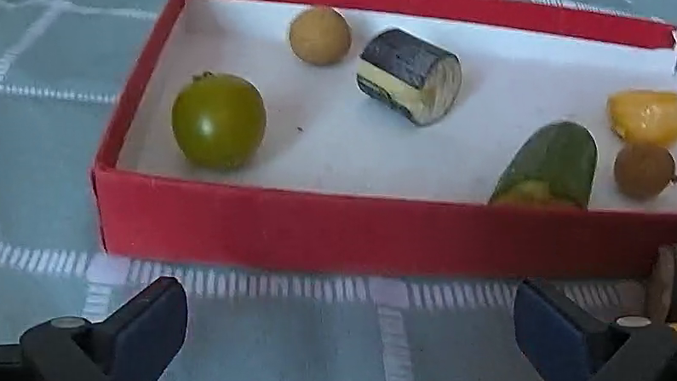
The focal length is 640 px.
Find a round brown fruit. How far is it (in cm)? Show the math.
Position in the image: (318, 34)
Edges: (289, 35), (351, 35)
Span in the image = 351 - 289 = 62 px
Actual span ≈ 3.1 cm
Depth = focal length · actual span / span in the image = 640 · 3.1 / 62 = 32.0 cm
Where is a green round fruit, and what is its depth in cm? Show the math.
Position in the image: (219, 115)
Edges: (171, 118), (266, 125)
Span in the image = √((266 - 171)² + (125 - 118)²) = 95 px
Actual span ≈ 3.4 cm
Depth = focal length · actual span / span in the image = 640 · 3.4 / 95 = 22.9 cm
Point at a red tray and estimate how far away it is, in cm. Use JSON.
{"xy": [152, 211], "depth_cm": 18.0}
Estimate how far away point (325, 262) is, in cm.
19.6
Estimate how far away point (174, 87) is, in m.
0.277
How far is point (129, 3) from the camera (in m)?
0.370
